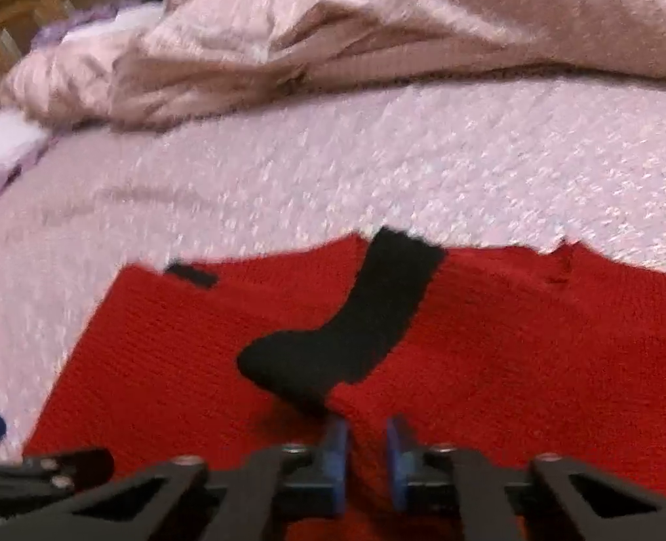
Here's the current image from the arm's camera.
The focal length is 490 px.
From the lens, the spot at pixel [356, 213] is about 36.9cm away.
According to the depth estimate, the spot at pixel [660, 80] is 47.3cm from the camera.
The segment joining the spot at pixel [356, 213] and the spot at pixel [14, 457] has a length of 29.7cm.
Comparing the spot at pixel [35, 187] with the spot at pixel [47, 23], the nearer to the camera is the spot at pixel [35, 187].
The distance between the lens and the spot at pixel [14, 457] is 23.9cm.
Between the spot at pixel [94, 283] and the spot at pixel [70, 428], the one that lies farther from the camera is the spot at pixel [94, 283].
